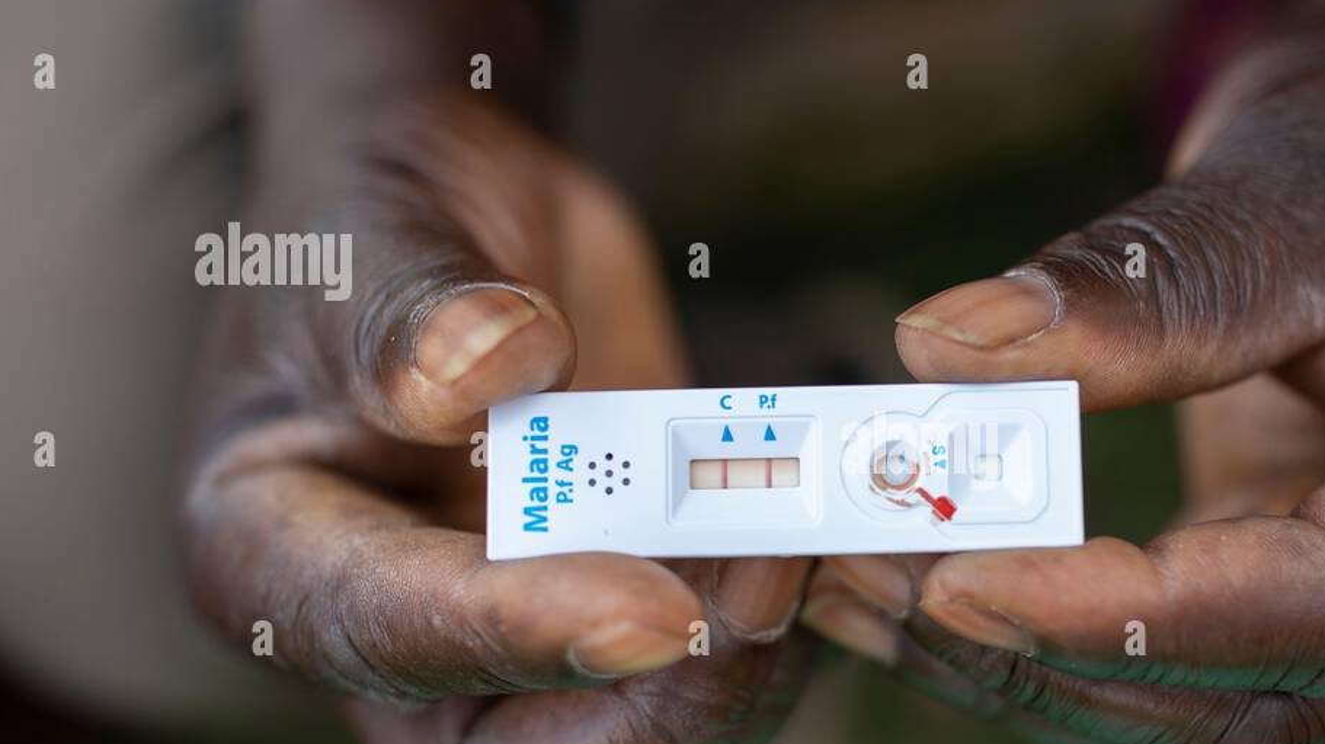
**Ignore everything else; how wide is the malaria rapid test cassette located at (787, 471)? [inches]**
about 0.8 in

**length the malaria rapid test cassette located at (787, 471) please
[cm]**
about 7.0 cm

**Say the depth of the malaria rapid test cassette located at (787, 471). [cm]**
about 24.2 cm

